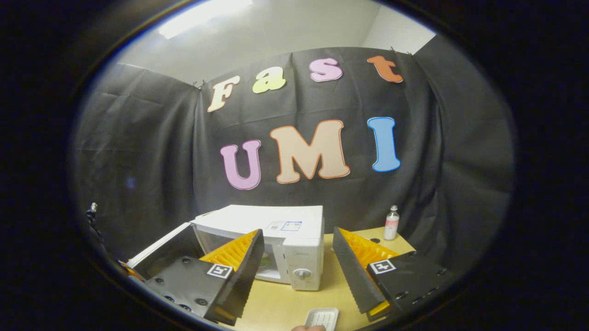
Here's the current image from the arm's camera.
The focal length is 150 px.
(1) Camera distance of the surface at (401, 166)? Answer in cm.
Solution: The depth is 66.4 centimeters.
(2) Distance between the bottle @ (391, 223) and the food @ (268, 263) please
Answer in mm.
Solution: Around 541 millimeters, point to point.
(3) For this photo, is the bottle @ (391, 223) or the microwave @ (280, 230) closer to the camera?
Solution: The microwave, by the look of it.
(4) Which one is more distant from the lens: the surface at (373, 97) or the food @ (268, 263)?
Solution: The surface at (373, 97) sits farther back.
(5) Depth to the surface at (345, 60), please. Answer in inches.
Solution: The surface at (345, 60) sits about 30.4 inches away.
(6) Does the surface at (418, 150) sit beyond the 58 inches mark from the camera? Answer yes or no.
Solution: no
